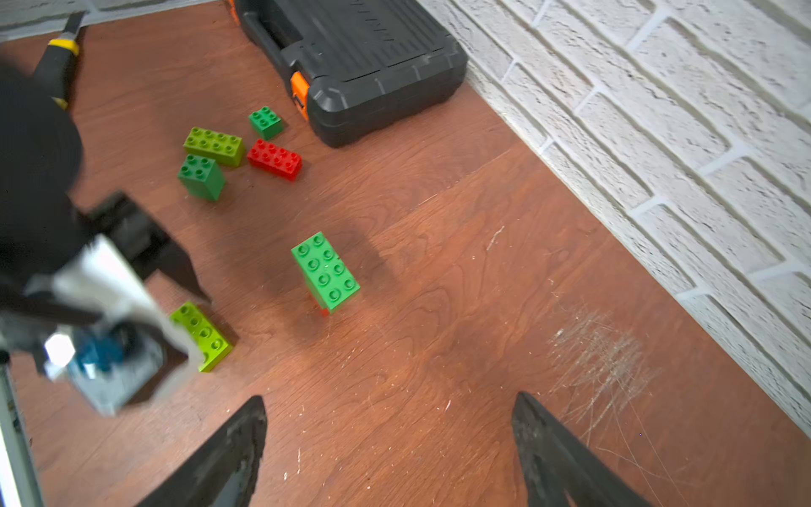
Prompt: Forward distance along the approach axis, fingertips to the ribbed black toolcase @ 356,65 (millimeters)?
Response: 389

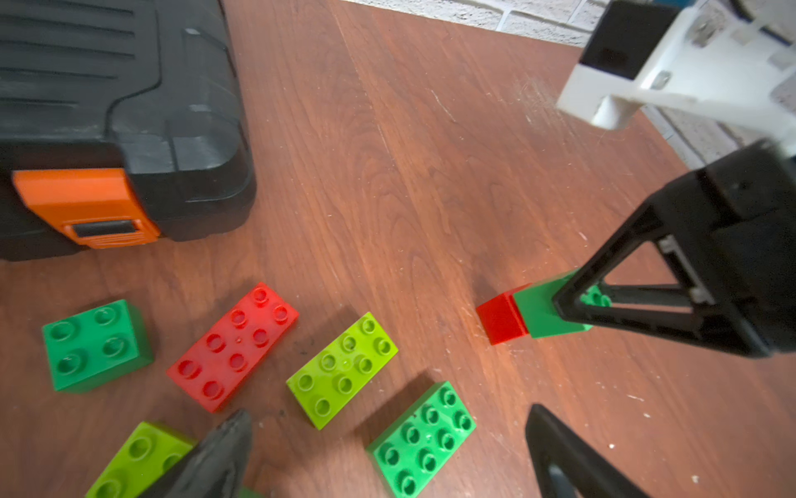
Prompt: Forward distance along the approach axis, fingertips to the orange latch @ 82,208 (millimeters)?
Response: 64

